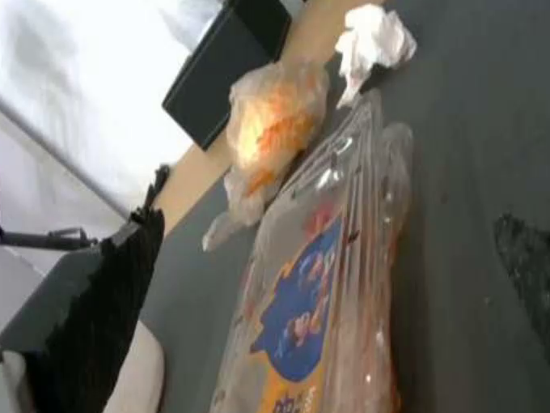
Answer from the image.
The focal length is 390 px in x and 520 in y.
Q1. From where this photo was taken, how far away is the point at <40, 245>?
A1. 86.1 cm

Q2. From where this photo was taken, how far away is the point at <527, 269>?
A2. 10.6 cm

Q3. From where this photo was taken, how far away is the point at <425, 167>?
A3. 21.4 cm

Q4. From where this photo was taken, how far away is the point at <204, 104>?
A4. 65.3 cm

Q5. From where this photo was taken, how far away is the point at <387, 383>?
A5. 14.6 cm

